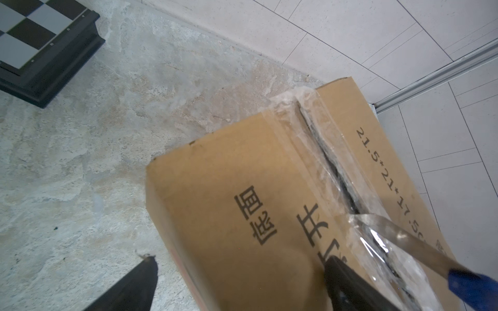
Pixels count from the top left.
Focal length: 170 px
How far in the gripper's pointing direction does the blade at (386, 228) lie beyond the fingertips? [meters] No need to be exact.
0.02 m
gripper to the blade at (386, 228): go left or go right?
right
